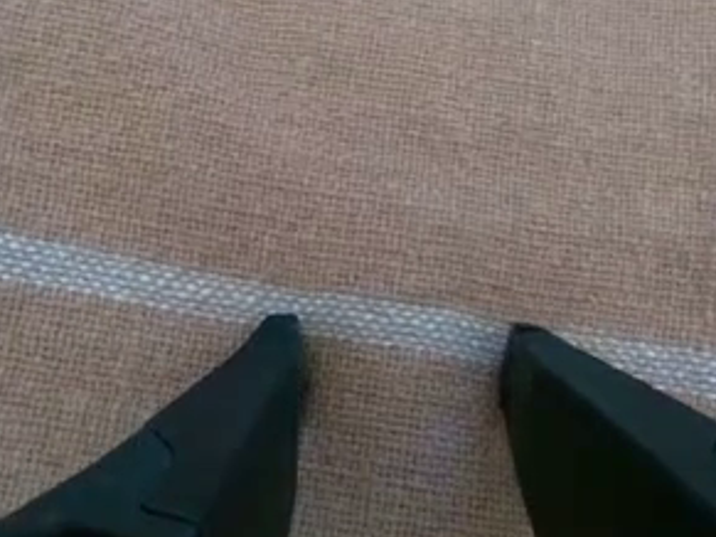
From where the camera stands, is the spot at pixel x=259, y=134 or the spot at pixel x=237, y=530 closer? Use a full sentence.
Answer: For the spot at pixel x=259, y=134 versus the spot at pixel x=237, y=530, closer to the camera is the spot at pixel x=237, y=530.
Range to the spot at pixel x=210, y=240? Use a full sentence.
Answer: By my estimate, the spot at pixel x=210, y=240 is 11.0 centimeters from the camera.
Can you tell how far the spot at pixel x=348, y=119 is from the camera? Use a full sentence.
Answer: The distance between the lens and the spot at pixel x=348, y=119 is 11.5 centimeters.
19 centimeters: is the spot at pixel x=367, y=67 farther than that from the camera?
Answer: no
